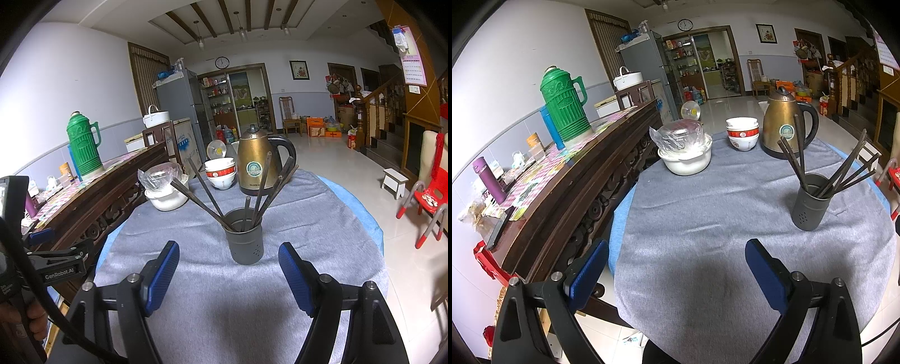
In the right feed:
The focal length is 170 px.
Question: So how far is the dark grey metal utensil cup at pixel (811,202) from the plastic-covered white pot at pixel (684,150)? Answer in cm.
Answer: about 36 cm

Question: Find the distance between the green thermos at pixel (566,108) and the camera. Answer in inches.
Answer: about 18 in

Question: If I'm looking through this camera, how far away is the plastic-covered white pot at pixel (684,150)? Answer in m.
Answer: about 0.49 m

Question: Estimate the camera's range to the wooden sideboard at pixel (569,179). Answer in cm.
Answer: about 36 cm

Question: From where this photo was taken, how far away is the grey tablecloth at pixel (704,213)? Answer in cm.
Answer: about 42 cm

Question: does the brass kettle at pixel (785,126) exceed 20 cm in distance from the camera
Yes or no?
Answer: yes

